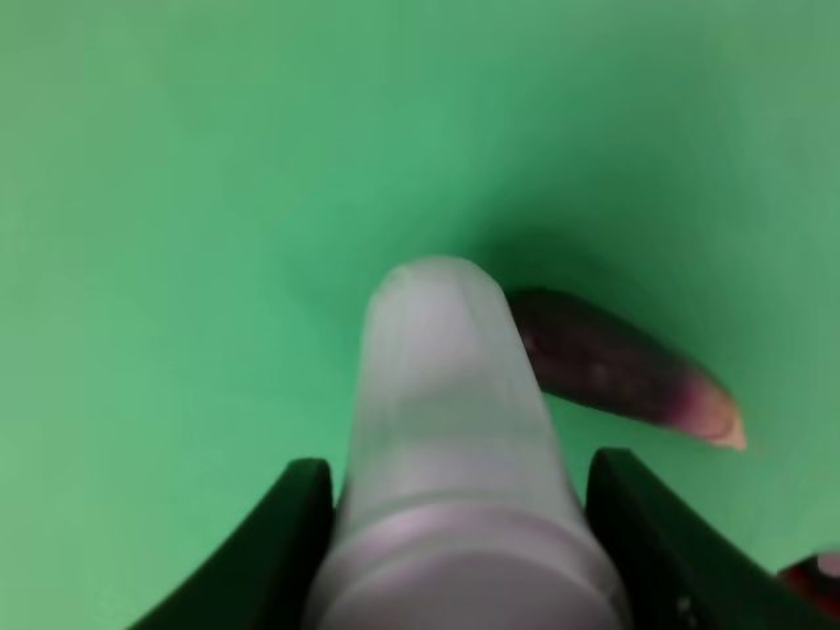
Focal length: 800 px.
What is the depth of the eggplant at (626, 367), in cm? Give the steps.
True size ≈ 4.0 cm
Opposite edges: (610, 411), (641, 329)
Apparent size = sqrt((641 - 610)^2 + (411 - 329)^2) = 88 px
Distance from the camera = focal length * true size / apparent size = 800 * 4.0 / 88 = 36.4 cm
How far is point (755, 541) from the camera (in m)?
0.443
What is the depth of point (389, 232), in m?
0.341
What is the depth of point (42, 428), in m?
0.320
